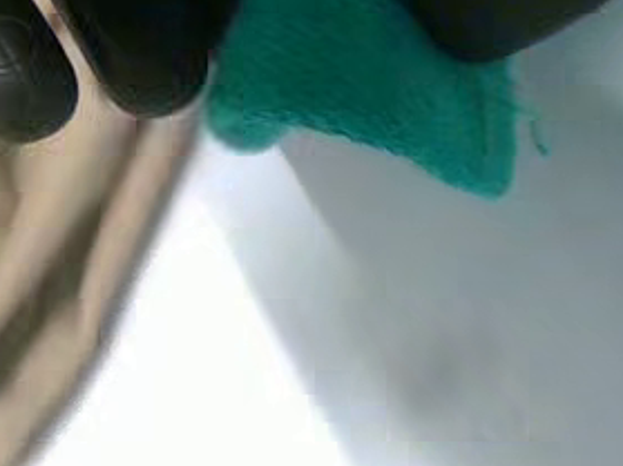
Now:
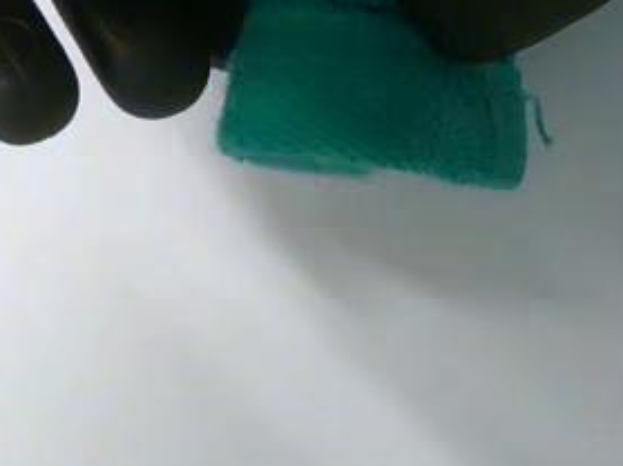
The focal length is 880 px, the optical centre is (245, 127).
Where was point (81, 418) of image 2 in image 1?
out of view
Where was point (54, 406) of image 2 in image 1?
out of view
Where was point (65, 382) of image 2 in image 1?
out of view
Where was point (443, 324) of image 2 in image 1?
out of view
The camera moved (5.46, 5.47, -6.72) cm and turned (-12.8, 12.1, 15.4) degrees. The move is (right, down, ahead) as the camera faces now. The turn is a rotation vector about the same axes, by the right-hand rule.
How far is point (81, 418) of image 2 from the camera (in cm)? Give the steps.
In image 1: out of view, so can't triangulate
Depth by eye ≈ 25.8 cm
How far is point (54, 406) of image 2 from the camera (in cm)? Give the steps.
In image 1: out of view, so can't triangulate
Depth by eye ≈ 26.5 cm
